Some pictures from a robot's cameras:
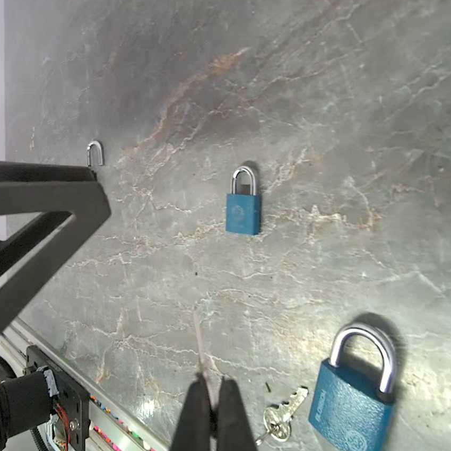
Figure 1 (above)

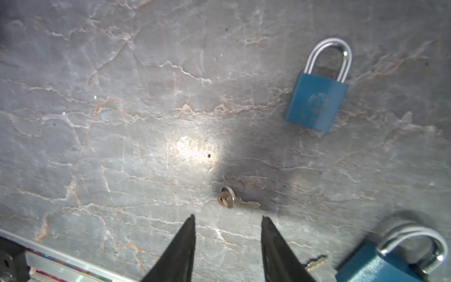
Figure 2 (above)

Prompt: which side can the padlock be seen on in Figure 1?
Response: Right

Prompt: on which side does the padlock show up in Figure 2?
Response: Right

